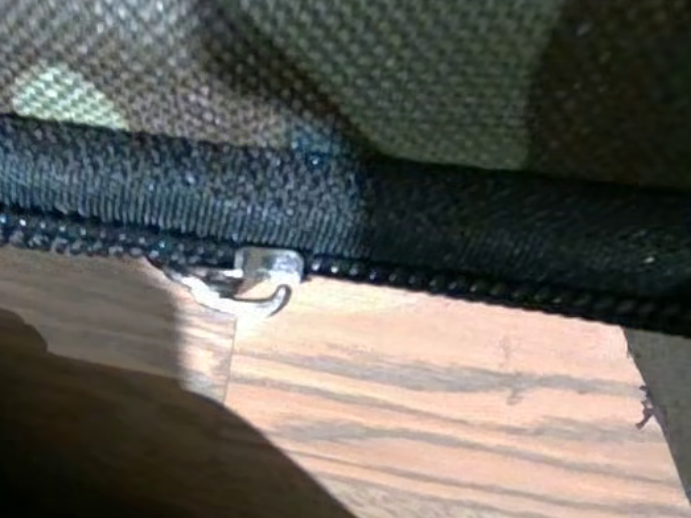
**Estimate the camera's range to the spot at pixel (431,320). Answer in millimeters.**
315 millimeters.

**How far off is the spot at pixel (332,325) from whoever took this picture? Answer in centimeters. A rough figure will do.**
32 centimeters.

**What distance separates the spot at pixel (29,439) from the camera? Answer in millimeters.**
378 millimeters.

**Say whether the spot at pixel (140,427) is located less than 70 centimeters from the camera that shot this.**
Yes.

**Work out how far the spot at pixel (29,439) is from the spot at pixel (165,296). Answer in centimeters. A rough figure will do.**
12 centimeters.

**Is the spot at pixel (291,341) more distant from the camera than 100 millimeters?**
Yes.

